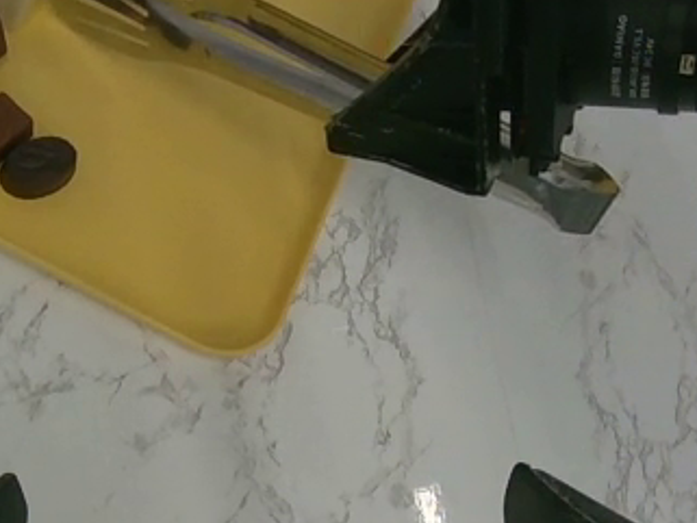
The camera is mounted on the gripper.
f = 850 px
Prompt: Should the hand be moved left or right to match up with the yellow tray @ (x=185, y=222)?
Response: That's left.

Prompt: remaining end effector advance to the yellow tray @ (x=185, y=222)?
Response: Close to 24.2 centimetres.

